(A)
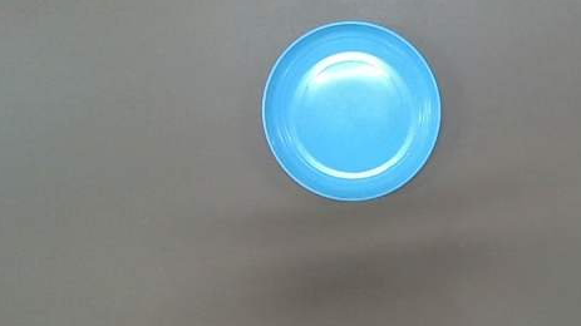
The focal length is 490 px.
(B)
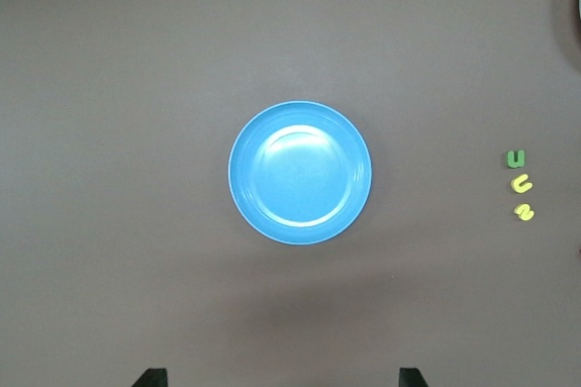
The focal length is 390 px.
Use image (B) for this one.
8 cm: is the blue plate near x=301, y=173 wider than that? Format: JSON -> {"answer": true}
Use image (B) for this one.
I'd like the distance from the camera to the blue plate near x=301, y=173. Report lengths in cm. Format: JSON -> {"answer_cm": 55.7}
